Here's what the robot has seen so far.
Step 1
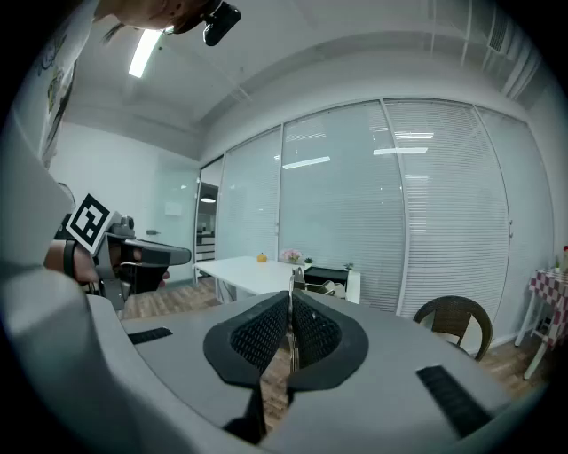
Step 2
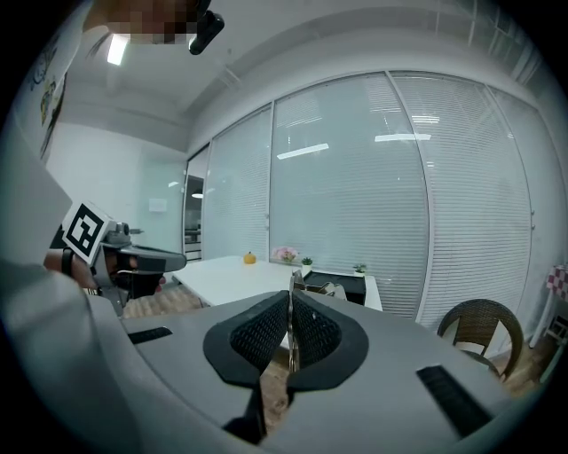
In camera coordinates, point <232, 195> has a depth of 132 centimeters.
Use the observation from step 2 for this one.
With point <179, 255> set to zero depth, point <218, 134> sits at 142 centimeters.
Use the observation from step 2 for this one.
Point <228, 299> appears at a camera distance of 47 centimeters.
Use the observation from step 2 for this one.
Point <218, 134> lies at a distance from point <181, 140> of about 143 centimeters.
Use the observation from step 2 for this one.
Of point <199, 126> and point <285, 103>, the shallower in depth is point <285, 103>.
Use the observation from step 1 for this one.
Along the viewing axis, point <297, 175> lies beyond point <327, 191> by 17 centimeters.
